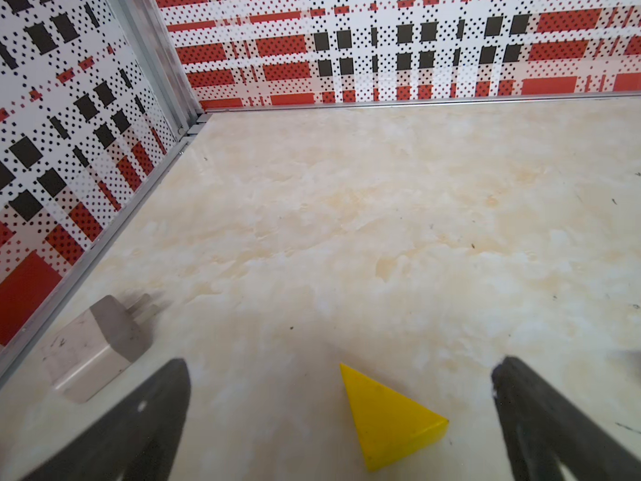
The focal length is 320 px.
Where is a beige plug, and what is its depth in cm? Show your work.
Position in the image: (98, 345)
Edges: (80, 315), (123, 370)
Size in the image = √((123 - 80)² + (370 - 315)²) = 70 px
Actual size ≈ 4.3 cm
Depth = focal length × actual size / size in the image = 320 × 4.3 / 70 = 19.7 cm
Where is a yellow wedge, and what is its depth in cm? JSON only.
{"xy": [397, 425], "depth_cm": 14.2}
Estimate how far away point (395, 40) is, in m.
0.424
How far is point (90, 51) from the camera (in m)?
0.349
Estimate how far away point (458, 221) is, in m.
0.262
